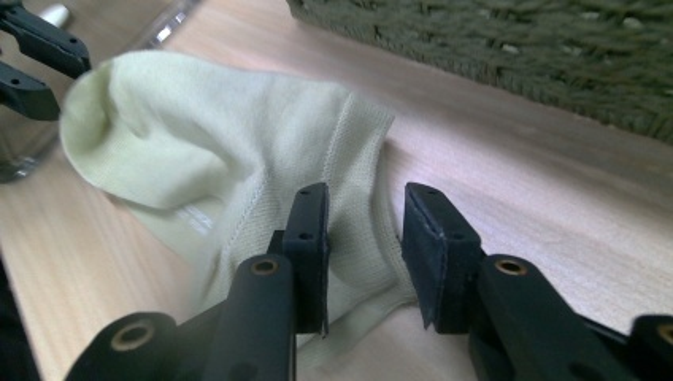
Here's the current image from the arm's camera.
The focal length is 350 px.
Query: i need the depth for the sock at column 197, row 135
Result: 14.1 centimetres
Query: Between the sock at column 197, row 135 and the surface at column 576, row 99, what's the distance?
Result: 13.7 centimetres
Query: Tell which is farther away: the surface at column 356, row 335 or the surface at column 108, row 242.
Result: The surface at column 108, row 242
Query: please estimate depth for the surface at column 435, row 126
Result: 13.0 centimetres
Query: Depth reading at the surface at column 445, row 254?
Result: 6.9 centimetres
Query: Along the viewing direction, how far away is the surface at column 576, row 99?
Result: 10.8 centimetres
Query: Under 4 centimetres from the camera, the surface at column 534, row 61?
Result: No
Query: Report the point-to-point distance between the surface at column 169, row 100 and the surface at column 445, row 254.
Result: 12.8 centimetres
